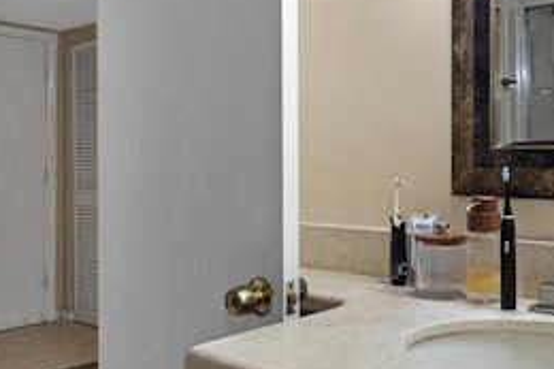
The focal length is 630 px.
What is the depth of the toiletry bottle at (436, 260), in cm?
122.7
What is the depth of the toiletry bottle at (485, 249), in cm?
118.4
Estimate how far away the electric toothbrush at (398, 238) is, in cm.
133.6
